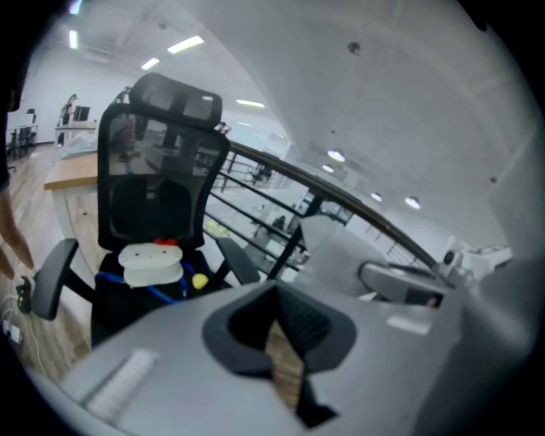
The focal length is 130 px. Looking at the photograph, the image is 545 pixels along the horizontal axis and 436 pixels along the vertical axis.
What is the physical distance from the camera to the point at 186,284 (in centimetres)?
40.6

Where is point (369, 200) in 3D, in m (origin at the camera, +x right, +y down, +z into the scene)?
(4.990, -0.927, 5.743)

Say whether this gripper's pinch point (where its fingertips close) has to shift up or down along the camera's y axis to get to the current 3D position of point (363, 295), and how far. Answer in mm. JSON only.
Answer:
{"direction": "down", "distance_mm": 36}

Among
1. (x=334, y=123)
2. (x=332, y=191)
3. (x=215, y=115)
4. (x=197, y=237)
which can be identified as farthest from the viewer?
(x=334, y=123)

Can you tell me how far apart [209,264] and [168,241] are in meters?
0.278

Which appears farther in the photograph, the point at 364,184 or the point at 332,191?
the point at 364,184

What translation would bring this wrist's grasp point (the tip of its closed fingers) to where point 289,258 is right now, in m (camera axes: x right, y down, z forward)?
(0.106, 0.222, 0.741)

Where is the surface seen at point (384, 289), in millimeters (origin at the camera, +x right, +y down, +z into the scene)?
(115, 73, 98)

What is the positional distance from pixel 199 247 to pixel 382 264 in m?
0.700

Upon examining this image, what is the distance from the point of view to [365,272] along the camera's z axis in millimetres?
116

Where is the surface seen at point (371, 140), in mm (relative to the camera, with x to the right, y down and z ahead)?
(3039, -2422, 3016)

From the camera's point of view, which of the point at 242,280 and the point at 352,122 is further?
the point at 352,122

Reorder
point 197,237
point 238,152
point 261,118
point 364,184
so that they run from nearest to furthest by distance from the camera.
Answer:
point 197,237, point 238,152, point 261,118, point 364,184

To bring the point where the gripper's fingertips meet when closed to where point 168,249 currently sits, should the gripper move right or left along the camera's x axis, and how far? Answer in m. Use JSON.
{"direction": "left", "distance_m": 0.417}

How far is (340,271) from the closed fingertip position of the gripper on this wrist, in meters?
0.076

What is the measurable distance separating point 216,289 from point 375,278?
537mm

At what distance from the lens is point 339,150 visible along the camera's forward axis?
3.465m

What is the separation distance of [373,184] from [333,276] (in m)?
7.048

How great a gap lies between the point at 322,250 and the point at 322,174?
22.291 feet

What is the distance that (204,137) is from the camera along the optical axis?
42.7cm

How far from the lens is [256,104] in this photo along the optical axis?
3677mm

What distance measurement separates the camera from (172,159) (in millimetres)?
380

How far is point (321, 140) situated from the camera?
14.129 feet

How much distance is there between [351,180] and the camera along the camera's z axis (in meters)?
5.505

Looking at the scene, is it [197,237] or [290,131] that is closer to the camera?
[197,237]

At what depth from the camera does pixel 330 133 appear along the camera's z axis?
3672 mm

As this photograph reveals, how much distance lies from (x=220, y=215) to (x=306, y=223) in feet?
7.435
